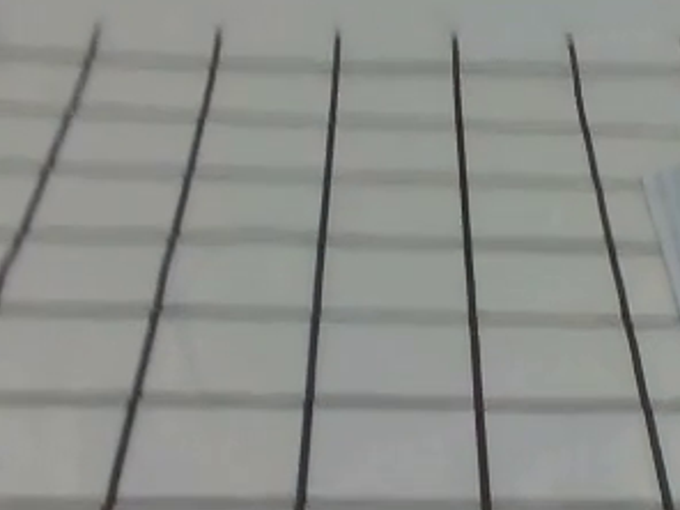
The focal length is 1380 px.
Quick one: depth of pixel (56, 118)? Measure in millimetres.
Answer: It's 551 millimetres away.
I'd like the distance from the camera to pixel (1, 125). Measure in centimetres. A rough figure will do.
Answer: It's 55 centimetres away.
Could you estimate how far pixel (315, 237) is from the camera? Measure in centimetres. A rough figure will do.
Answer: Its depth is about 48 centimetres.
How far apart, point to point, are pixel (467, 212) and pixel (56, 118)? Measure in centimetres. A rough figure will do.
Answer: Roughly 17 centimetres.
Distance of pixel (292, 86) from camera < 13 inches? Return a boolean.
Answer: False
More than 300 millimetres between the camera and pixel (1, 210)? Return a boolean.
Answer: True
